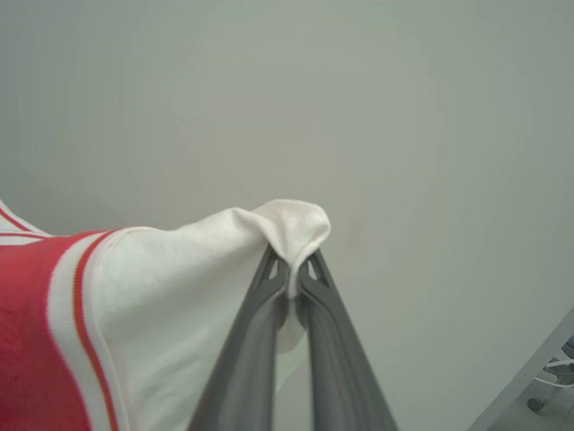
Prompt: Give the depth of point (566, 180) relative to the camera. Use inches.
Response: 12.9

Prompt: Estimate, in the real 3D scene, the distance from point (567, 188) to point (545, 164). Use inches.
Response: 1.5

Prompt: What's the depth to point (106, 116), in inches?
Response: 13.7

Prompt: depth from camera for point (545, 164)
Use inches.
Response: 12.9

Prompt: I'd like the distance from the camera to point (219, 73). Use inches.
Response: 12.6

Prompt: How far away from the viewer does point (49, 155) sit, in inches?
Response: 14.7

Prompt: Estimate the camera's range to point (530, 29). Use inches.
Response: 11.4

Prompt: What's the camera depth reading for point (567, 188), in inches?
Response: 13.0

